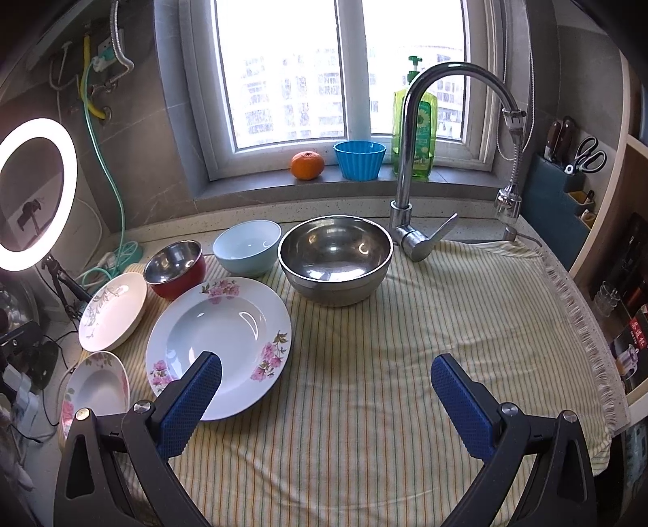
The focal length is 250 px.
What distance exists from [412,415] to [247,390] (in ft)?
0.570

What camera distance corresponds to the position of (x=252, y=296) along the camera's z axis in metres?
0.320

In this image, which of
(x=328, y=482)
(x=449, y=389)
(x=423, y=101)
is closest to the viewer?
(x=449, y=389)

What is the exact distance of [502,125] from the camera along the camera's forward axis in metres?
0.436

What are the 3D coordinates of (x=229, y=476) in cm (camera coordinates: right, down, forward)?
(-9.6, 19.6, 18.2)

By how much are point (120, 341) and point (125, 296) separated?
0.430 ft

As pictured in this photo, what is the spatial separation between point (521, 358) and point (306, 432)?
28.5cm

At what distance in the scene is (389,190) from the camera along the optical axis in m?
0.513

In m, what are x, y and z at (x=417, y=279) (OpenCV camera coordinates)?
(0.137, -0.004, 0.359)

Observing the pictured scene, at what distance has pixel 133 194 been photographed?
48.2 cm

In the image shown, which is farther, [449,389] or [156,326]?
[156,326]

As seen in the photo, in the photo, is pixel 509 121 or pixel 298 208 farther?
pixel 298 208

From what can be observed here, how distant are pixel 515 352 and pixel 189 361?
429 millimetres

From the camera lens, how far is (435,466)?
18.3 cm

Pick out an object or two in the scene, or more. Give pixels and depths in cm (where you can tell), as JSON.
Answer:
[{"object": "faucet", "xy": [406, 148], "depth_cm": 30.7}, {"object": "knife block", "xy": [563, 196]}, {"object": "green soap bottle", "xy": [423, 133], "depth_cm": 42.5}, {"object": "striped cloth", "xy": [404, 365], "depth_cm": 26.8}, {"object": "light blue bowl", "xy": [247, 247], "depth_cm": 39.4}, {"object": "large steel bowl", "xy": [335, 257], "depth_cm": 35.4}]

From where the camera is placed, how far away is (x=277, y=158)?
56.7 cm

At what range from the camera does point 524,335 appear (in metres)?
0.267

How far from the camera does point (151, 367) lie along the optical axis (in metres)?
0.248
